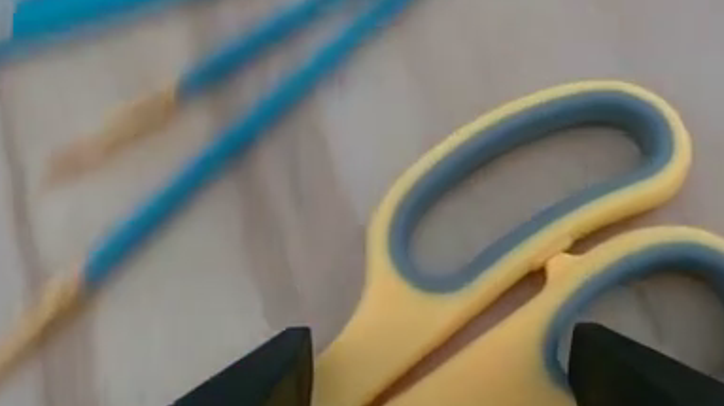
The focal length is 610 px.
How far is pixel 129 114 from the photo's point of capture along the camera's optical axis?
0.124 meters

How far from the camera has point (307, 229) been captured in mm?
115

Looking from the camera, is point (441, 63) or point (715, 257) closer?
point (715, 257)

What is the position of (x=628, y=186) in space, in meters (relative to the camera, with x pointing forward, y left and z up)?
(0.107, -0.047, 0.003)

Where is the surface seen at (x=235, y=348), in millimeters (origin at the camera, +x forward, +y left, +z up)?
(109, 23, -26)

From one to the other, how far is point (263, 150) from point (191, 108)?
1.7cm

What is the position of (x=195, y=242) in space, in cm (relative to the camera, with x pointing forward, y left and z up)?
(11.5, 3.1, -0.8)

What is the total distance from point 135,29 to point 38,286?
0.055m

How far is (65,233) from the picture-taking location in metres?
0.117

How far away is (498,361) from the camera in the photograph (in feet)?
0.338

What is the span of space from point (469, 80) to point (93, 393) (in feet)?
0.299

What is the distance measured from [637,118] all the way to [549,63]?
0.066 ft

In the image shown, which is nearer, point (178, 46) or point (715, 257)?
point (715, 257)

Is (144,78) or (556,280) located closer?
(556,280)

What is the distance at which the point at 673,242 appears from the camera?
10.3 cm

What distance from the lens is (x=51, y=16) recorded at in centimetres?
13.2

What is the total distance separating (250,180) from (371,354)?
0.132ft

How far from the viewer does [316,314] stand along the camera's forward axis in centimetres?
11.0

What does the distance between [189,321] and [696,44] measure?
11.1 centimetres

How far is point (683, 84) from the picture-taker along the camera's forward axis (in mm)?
118

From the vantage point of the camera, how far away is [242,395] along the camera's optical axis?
0.077 metres
